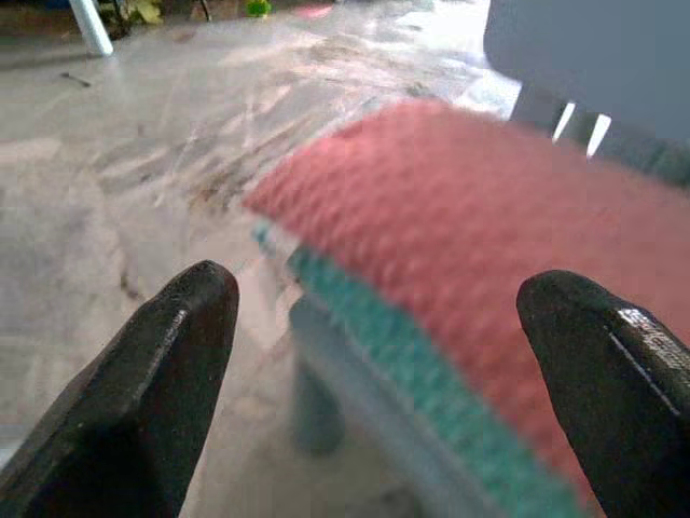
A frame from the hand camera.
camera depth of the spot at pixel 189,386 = 0.072 m
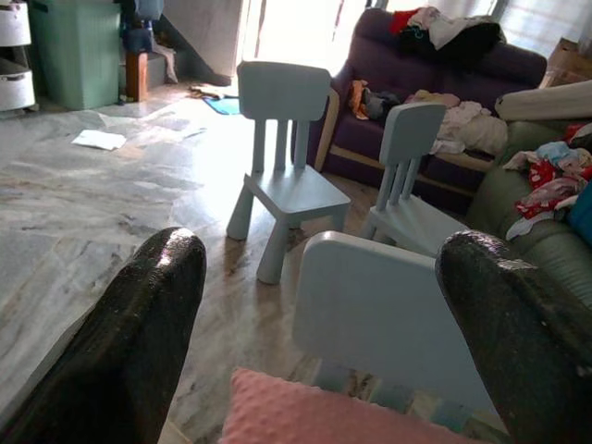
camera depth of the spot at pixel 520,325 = 0.072 m
